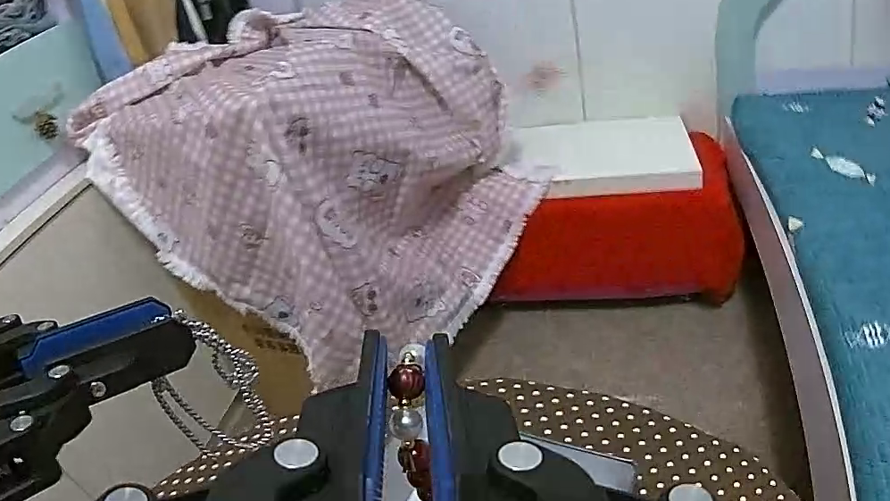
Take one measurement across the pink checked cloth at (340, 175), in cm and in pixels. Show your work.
Physical size ≈ 79.8 cm
Endpoints: (164, 264), (504, 94)
Apparent size = sqrt((504 - 164)^2 + (264 - 94)^2) = 380 px
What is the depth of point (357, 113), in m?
0.945
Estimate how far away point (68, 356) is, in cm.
14.3
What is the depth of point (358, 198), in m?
0.974
